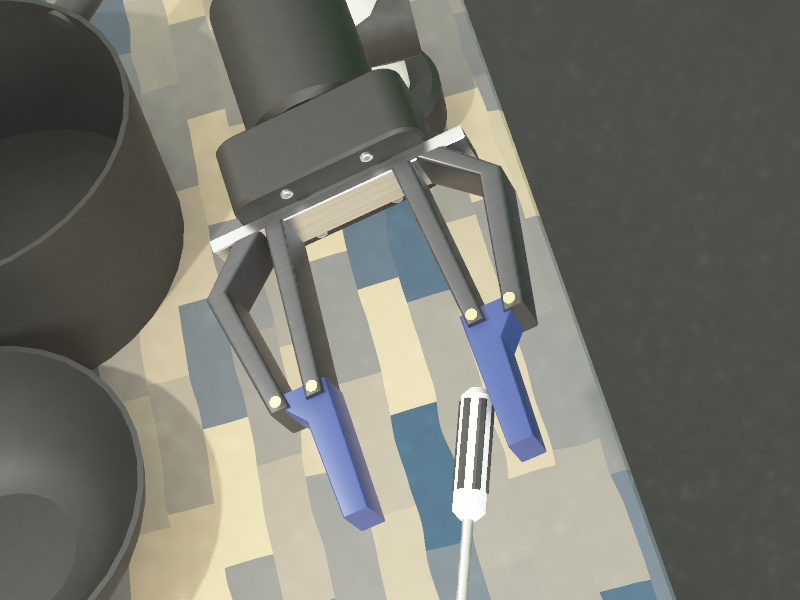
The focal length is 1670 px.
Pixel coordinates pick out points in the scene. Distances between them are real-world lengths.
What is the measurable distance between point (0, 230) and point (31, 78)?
0.303 ft

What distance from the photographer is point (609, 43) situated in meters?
1.85

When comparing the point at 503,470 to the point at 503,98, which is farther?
the point at 503,98

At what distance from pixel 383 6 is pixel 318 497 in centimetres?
26.0

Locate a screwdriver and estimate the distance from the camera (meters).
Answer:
(471, 472), 0.591 meters

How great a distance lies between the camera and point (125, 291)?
2.985 ft

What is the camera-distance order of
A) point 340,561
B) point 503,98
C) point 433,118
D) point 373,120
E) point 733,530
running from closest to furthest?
point 373,120
point 340,561
point 433,118
point 733,530
point 503,98

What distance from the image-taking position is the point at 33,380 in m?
0.88

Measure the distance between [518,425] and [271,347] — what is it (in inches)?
13.77

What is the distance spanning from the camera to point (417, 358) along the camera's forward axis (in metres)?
0.90

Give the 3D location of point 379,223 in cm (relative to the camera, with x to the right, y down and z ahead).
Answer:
(-1.2, -4.4, 95.2)

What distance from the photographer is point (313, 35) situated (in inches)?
25.94

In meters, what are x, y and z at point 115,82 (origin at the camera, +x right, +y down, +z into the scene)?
(-0.161, -0.123, 0.947)

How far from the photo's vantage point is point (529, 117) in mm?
1814

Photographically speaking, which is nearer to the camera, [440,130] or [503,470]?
[503,470]

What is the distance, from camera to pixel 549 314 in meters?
0.90

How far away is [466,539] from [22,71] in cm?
52.1

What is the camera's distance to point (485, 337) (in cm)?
60.3
